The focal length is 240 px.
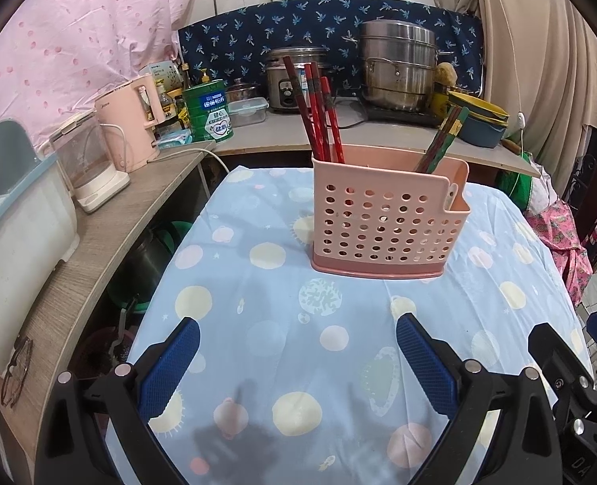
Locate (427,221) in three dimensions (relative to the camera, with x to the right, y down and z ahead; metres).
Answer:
(0.138, -0.023, 0.236)

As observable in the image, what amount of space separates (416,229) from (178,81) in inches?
48.39

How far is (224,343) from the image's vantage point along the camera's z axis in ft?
0.798

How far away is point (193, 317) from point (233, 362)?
0.078 m

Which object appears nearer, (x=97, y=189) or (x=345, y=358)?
(x=345, y=358)

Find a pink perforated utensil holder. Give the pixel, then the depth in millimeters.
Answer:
(386, 221), 243 millimeters

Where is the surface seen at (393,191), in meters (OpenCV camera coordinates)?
(0.091, -0.049, 0.218)

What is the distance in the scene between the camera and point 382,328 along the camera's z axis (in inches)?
9.72

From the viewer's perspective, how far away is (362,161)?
0.265 meters

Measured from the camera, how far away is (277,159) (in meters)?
0.628

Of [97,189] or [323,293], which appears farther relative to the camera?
[97,189]

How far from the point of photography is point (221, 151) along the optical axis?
60.9 centimetres

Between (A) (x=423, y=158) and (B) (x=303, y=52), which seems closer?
(A) (x=423, y=158)

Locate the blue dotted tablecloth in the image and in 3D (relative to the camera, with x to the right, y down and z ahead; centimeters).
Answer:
[279,345], at (-2.0, 10.8, 24.1)

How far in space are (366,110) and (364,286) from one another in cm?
65.5

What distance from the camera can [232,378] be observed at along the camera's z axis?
0.215 m

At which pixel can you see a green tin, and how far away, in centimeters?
[209,111], 57.9 centimeters

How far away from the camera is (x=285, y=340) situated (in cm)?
24.5

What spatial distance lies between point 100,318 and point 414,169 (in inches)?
30.42

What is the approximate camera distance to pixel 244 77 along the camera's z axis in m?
0.975
